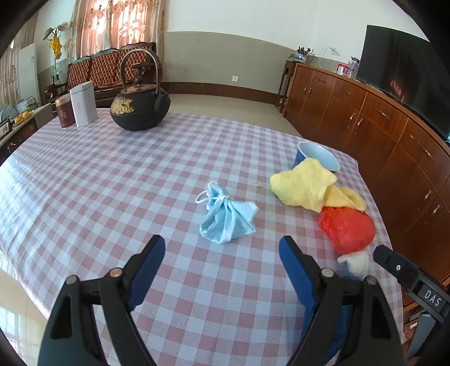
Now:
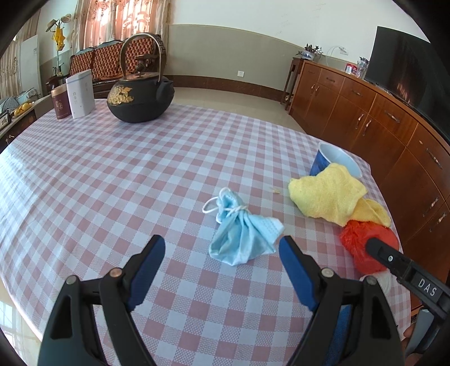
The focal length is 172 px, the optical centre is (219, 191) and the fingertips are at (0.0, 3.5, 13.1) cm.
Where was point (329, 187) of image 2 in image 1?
[303, 177]
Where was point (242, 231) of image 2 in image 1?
[226, 214]
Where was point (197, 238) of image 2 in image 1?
[191, 223]
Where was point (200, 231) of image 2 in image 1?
[194, 217]
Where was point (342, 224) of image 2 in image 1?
[318, 210]
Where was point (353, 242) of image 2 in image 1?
[330, 226]
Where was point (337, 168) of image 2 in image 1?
[310, 161]
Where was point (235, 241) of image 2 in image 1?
[220, 222]
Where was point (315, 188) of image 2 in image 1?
[291, 180]
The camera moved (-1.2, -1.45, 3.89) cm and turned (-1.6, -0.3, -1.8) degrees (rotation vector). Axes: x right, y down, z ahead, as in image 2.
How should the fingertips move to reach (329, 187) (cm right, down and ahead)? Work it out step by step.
In image 1: (303, 177)
Lens distortion: too large to triangulate
Depth ≈ 15.7 cm
Right of the camera ≈ 11.8 cm
Down from the camera ≈ -0.5 cm
Offset = (right, down, depth) - fingertips = (11.8, -0.5, 15.7) - (0.0, 3.5, 13.1) = (11.8, -4.0, 2.6) cm
Between the fingers? no
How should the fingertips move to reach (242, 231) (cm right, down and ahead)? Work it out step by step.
In image 1: (226, 214)
Lens distortion: small
Without the rotation = (226, 214) rotated by (1.6, 0.3, 1.8) degrees = (226, 209)
Shift in y = 209 - 231 = -22 px
Pixels from centre = 209 - 191 = 18 px
Depth = (focal length · move down - pixels from centre · move ahead) / shift = (172 · (-1.45) - 18 · 3.89) / (-22) = (-249.4 - 70.02) / (-22) = -319.42 / (-22) = 14.5 cm
Right of the camera = (x - centre x) · depth / focal length = (242 - 219) · 14.5 / 172 = 1.9 cm
Down from the camera = (y - centre y) · depth / focal length = (231 - 191) · 14.5 / 172 = 3.4 cm
Offset = (right, down, depth) - fingertips = (1.9, 3.4, 14.5) - (0.0, 3.5, 13.1) = (1.9, -0.1, 1.4) cm
Between the fingers? maybe
